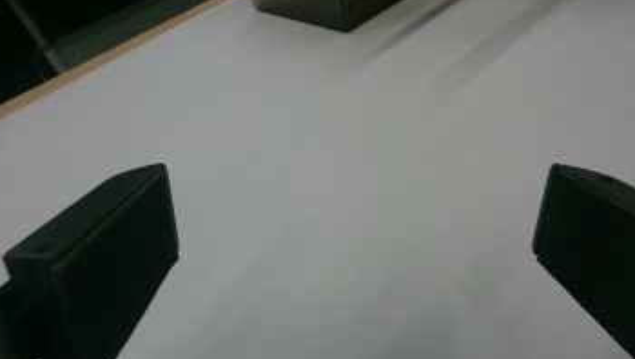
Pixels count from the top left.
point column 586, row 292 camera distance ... 7.8 cm
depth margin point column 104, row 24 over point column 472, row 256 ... 140.1 cm
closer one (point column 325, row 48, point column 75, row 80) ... point column 325, row 48
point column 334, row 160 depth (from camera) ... 20.9 cm
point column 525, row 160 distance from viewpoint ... 17.8 cm
